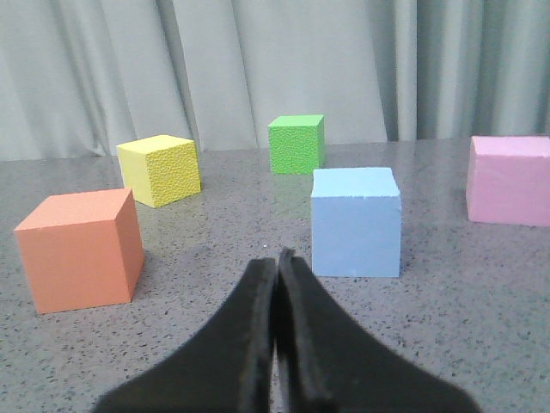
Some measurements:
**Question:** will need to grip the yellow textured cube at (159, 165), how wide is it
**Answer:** 8.2 centimetres

